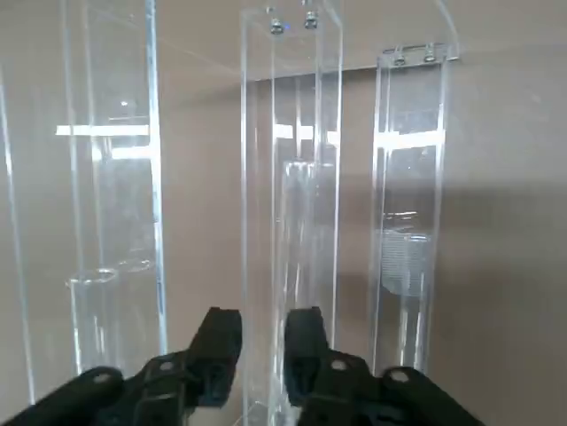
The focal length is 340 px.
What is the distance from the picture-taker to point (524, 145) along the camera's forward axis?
21.9cm

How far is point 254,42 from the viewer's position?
286 millimetres

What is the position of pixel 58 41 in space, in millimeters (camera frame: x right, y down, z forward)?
(-262, -202, 392)

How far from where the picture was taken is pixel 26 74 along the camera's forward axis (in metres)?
0.43

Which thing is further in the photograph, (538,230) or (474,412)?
(474,412)

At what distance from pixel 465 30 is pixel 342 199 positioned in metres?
0.14

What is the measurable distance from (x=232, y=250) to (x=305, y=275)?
7.6cm

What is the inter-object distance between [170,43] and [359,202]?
0.23 m

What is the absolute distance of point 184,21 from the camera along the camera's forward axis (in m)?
0.32

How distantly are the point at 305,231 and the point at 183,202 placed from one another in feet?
0.43

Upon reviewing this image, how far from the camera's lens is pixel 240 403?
343mm

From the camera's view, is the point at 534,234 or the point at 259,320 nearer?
the point at 534,234

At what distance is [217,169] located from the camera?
321 mm

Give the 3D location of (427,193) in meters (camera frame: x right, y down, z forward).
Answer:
(0.102, -0.016, 0.247)

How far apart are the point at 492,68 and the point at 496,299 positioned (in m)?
0.16

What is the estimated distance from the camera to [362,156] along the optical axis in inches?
10.35

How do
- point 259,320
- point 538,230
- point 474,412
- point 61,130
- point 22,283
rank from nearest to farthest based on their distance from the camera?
point 538,230
point 474,412
point 259,320
point 61,130
point 22,283

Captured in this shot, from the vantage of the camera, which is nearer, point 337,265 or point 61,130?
point 337,265

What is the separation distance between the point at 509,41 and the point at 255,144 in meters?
0.20

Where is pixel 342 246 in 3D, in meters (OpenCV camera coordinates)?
(0.046, 0.024, 0.279)

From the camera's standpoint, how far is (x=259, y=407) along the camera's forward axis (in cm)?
33.5

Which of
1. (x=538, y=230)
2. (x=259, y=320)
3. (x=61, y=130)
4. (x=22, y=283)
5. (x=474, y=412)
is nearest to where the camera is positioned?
(x=538, y=230)

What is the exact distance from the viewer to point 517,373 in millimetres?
238
